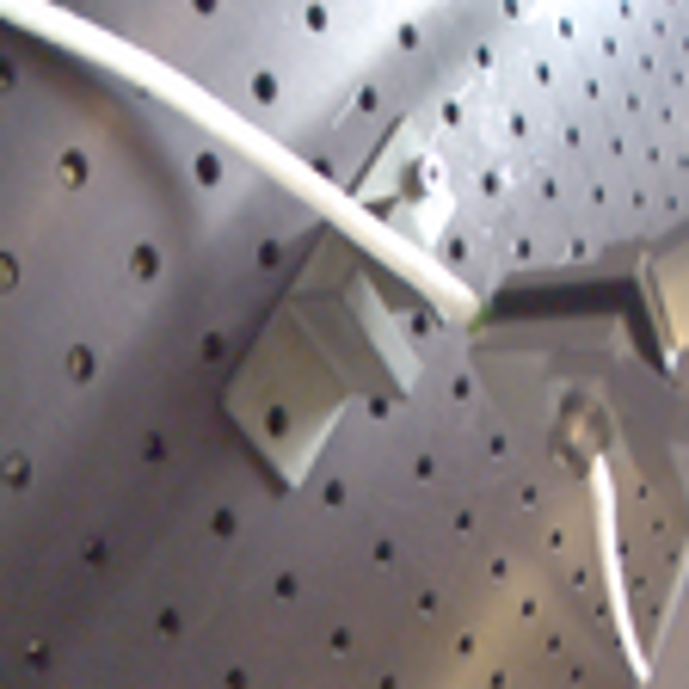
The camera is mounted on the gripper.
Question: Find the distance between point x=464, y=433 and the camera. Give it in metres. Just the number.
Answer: 0.221

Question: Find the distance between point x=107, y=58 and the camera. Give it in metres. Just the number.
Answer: 0.138

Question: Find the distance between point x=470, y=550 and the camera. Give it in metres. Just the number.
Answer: 0.225

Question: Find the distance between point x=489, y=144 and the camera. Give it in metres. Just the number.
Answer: 0.225

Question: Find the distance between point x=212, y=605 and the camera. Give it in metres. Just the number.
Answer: 0.169

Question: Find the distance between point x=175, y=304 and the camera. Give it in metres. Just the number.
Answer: 0.162

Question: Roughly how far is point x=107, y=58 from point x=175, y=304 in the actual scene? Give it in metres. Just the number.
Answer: 0.050

